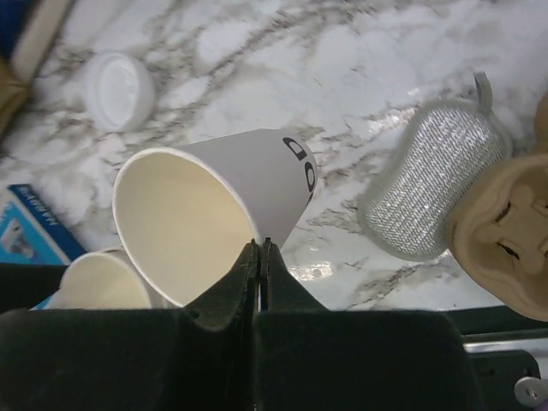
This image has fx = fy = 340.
### Depth estimate for pixel <65, 68>, please.
Roughly 43.9 centimeters.

### In this photo, does pixel <478, 354> lie less than 60 centimeters from the point the shot was taken from? Return a boolean.
True

### For my depth test, please say which of pixel <450, 68> and pixel <34, 241> is the farther object.
Pixel <34, 241>.

### Is pixel <469, 23> less than 69 centimeters from the camera? Return a boolean.
True

### Please tell me the depth of pixel <492, 26> as seen from the camera.
Roughly 29.9 centimeters.

### Does pixel <143, 44> fall at a range of less than 20 centimeters from the camera? Return a boolean.
False

### What's the length of the vector from pixel <450, 68> to pixel <143, 44>?
Roughly 34.3 centimeters.

